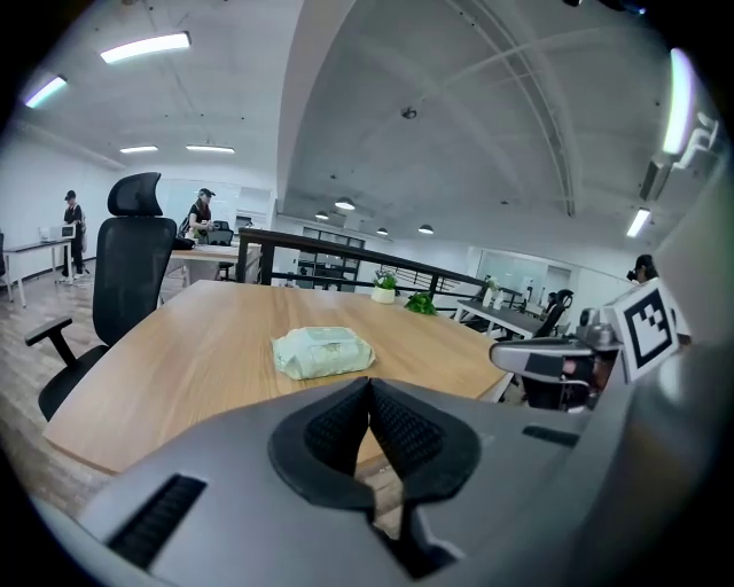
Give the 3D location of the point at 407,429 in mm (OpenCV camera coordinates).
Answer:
(19, 62, 65)

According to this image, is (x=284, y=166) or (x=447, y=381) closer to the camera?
(x=447, y=381)

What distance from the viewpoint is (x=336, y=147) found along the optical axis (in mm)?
3097

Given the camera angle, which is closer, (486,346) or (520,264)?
(486,346)

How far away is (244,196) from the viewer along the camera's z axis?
3918mm

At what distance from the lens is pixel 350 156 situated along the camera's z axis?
3.389 metres

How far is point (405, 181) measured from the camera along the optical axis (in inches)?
164.02

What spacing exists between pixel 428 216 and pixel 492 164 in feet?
10.577

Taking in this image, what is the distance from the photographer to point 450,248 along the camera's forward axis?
6097 millimetres

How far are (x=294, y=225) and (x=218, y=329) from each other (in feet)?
22.916

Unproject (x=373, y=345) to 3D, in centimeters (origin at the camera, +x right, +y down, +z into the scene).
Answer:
(1.8, 14.1, 44.8)

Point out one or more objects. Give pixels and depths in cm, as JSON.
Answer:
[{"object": "soft packet", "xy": [323, 351], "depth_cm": 27.8}]

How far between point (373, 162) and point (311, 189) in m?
2.465

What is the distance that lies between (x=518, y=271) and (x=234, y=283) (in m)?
6.691

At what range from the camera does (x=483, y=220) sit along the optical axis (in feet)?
15.995

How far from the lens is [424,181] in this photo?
399.6 cm

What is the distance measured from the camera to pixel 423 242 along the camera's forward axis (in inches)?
262.54

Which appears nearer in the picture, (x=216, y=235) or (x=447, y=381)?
(x=447, y=381)
